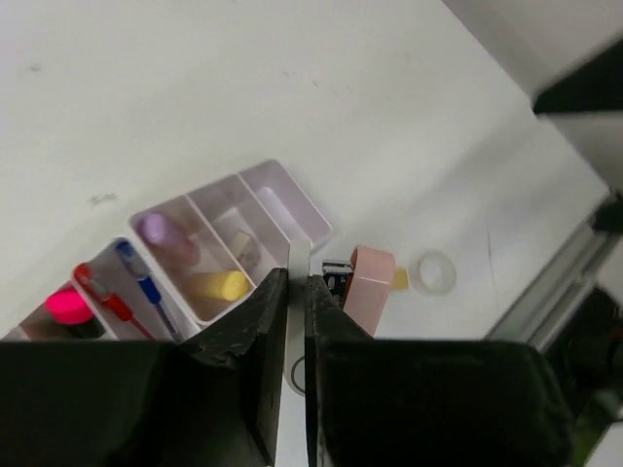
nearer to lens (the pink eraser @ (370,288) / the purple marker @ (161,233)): pink eraser
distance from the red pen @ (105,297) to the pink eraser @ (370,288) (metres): 0.217
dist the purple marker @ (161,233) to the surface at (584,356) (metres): 0.468
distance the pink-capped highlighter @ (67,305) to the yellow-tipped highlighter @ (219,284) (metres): 0.105
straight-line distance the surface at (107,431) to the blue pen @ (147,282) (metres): 0.286
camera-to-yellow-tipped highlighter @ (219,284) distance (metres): 0.294
